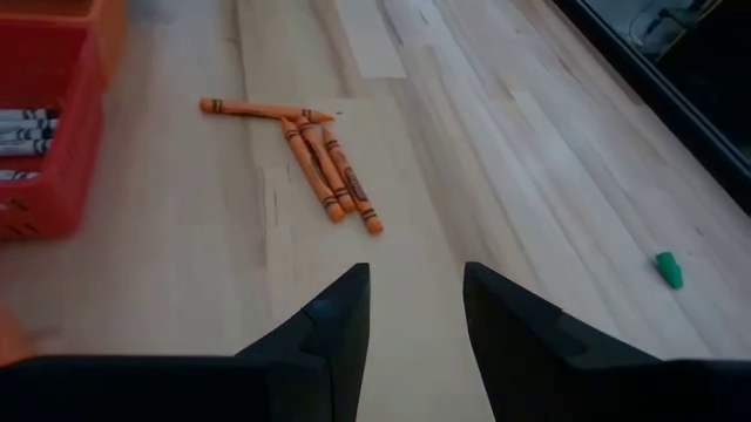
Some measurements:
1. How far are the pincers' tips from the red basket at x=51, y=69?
Distance from the claw tips to the red basket at x=51, y=69 is estimated at 250 millimetres.
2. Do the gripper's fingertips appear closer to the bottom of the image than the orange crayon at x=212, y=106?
Yes.
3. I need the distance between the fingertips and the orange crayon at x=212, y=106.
The orange crayon at x=212, y=106 sits 220 millimetres from the gripper's fingertips.
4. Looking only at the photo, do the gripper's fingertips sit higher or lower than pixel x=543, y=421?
In the photo, the gripper's fingertips appear higher than pixel x=543, y=421.
